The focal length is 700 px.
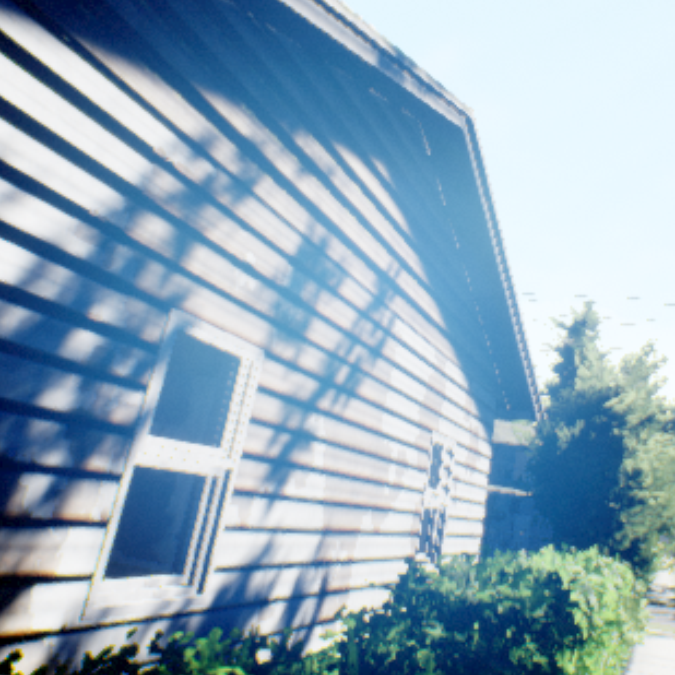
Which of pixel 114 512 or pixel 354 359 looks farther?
pixel 354 359

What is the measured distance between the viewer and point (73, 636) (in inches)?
152

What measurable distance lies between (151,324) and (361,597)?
4041 millimetres

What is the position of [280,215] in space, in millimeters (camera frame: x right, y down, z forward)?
(-382, -912, 5129)

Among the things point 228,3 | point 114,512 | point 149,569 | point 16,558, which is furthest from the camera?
point 149,569

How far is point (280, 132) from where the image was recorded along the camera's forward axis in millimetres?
5021

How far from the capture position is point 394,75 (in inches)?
214

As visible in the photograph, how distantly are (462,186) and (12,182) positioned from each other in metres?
5.77

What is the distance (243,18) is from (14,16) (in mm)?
1731

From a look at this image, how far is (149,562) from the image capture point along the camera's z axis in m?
13.2

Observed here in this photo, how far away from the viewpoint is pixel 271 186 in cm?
499

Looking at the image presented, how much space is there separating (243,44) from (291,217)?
129 centimetres

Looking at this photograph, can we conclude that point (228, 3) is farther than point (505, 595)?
No

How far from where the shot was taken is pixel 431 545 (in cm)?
926

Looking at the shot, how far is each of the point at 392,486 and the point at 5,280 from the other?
5010 millimetres

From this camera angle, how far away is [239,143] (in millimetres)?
4603

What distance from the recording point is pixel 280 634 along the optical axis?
5.70 m

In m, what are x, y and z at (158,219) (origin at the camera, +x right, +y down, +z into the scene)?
(-0.96, -0.68, 4.03)

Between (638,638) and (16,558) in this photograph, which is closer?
(16,558)

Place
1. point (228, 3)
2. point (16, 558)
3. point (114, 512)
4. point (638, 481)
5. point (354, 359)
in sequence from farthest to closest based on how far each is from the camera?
1. point (638, 481)
2. point (354, 359)
3. point (228, 3)
4. point (114, 512)
5. point (16, 558)

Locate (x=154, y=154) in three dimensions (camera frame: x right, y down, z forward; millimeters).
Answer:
(-974, -1028, 3943)

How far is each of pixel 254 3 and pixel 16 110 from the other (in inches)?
71.9

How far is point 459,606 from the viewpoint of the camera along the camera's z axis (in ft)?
18.7
